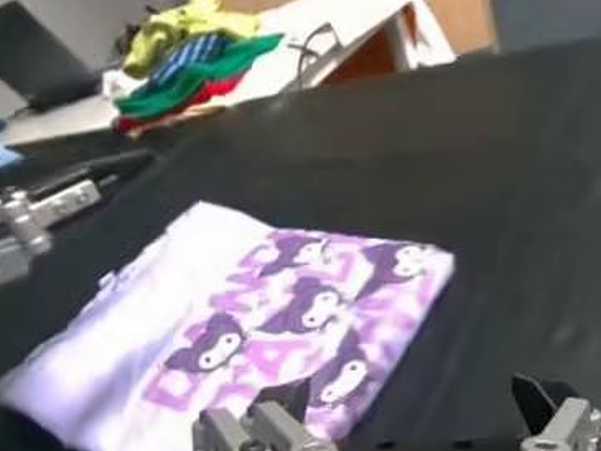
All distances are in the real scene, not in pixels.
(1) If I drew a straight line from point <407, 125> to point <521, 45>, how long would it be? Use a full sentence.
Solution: A string stretched from point <407, 125> to point <521, 45> would measure 101.3 inches.
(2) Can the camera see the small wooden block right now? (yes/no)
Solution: No.
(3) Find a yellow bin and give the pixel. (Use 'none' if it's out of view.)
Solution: none
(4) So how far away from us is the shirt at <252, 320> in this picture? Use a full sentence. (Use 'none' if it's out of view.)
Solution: The image puts the shirt at <252, 320> at a depth of 12.6 inches.
